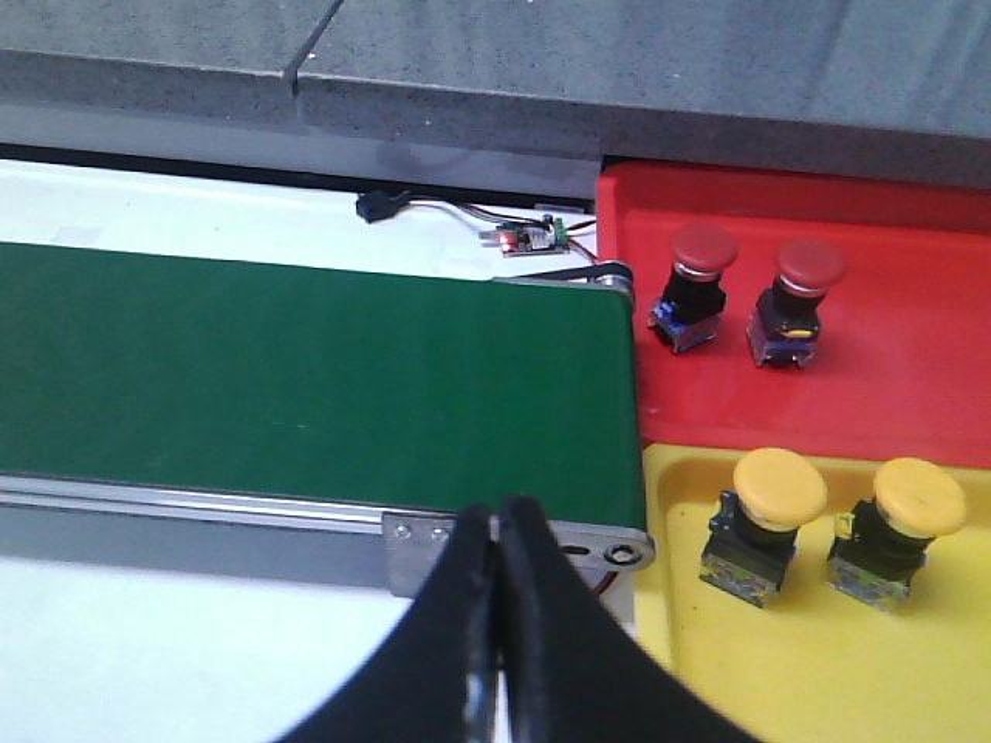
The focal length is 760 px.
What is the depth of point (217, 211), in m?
0.574
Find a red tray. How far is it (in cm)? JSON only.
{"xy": [895, 386], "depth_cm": 45.7}
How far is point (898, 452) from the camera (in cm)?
39.4
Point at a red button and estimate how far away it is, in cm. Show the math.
Position in the image: (703, 248)
Edge pixels: (672, 248), (736, 248)
Apparent size = 736 - 672 = 64 px
Actual size: about 3.5 cm
Depth = focal length * actual size / apparent size = 760 * 3.5 / 64 = 41.6 cm
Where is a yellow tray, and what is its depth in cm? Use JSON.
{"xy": [813, 666], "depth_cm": 34.4}
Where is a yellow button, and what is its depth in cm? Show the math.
Position in the image: (779, 488)
Edge pixels: (763, 449), (797, 525)
Apparent size = sqrt((797 - 763)^2 + (525 - 449)^2) = 83 px
Actual size: about 3.5 cm
Depth = focal length * actual size / apparent size = 760 * 3.5 / 83 = 32.0 cm
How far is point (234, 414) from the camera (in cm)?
34.7
